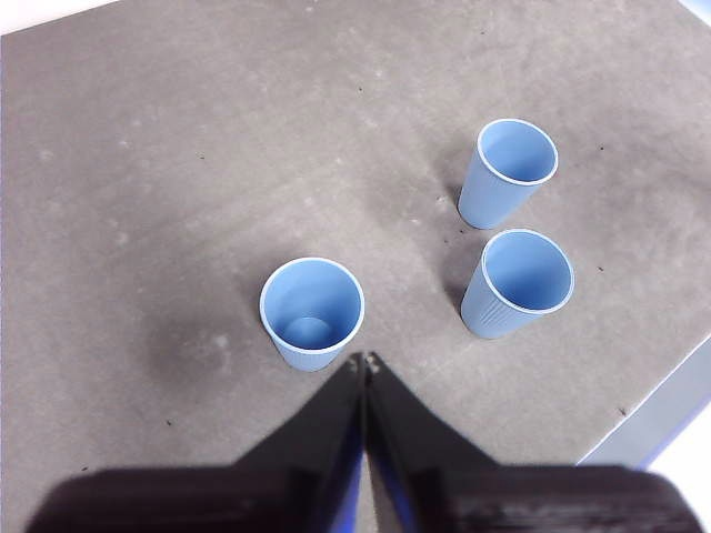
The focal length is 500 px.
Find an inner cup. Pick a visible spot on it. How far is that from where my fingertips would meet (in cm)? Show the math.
Where the fingertips would meet: pixel (363, 369), depth ~ 13.3 cm
Inner cup: pixel (517, 149), depth ~ 54.0 cm
Forward = object depth - fingertip depth = 54.0 - 13.3 = 40.7 cm
Right of the fingertips ~ 16.3 cm
Down from the fingertips ~ -15.3 cm
Distance = sqrt(forward**2 + right**2 + down**2) = sqrt(40.7**2 + 16.3**2 + (-15.3)**2) = 46.4 cm
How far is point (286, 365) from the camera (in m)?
0.488
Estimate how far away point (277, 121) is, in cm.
62.2
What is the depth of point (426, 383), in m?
0.498
